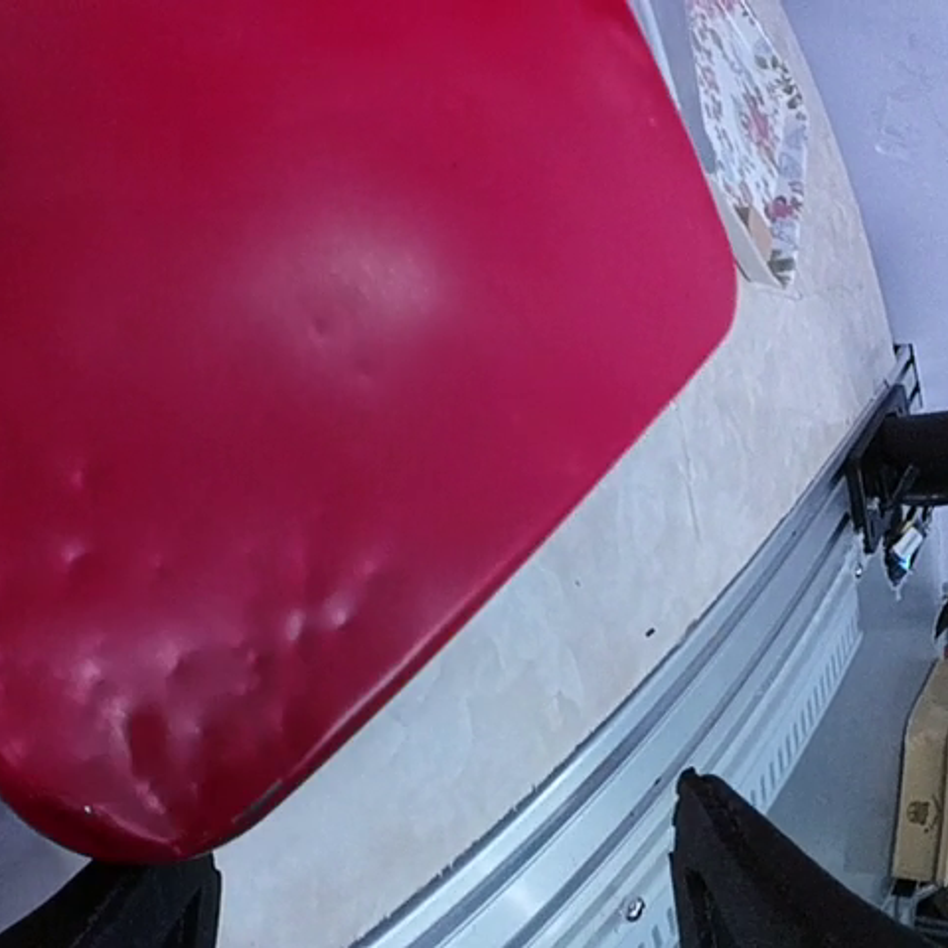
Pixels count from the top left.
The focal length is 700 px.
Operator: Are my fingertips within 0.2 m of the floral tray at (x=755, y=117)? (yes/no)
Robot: no
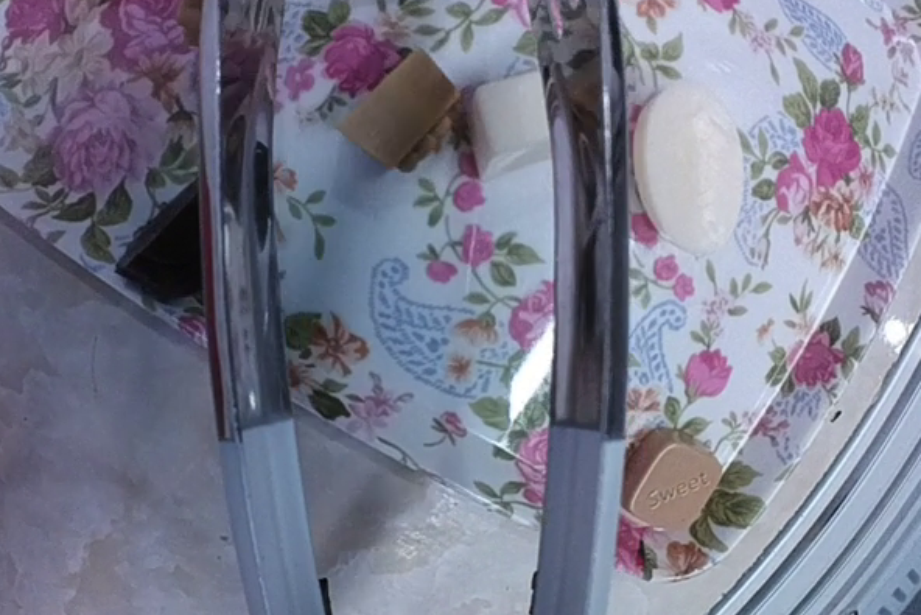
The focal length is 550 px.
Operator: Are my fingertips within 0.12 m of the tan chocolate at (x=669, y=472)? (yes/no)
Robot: yes
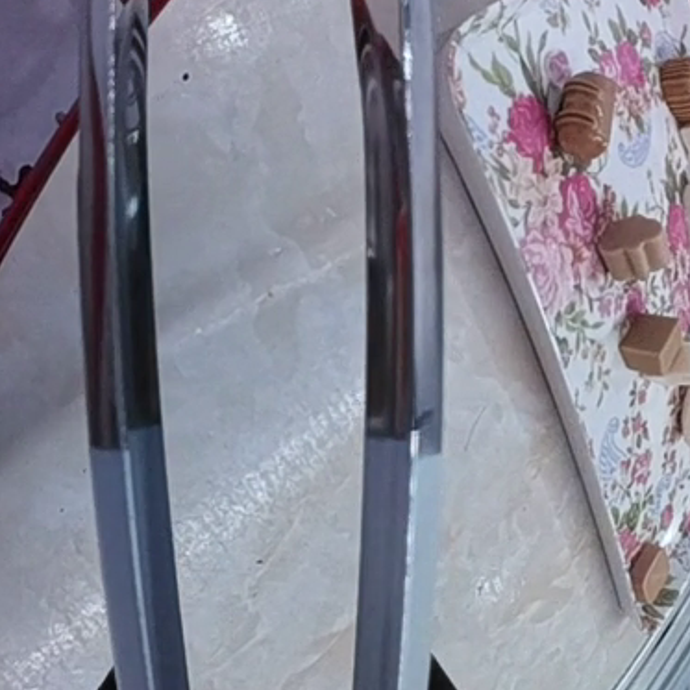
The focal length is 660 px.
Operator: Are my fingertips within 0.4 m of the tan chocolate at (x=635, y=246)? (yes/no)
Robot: yes
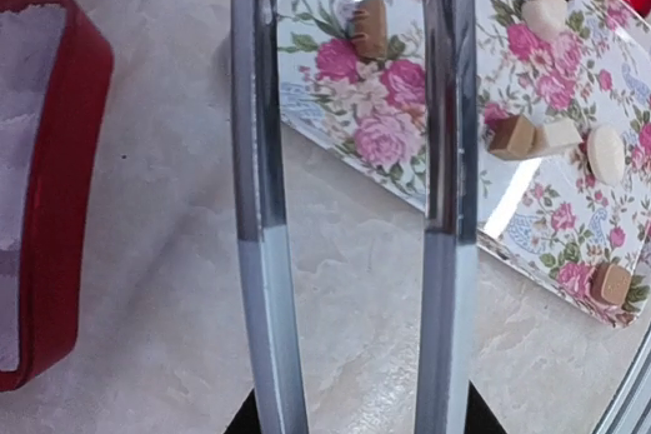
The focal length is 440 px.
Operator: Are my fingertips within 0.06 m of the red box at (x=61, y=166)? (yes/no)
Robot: no
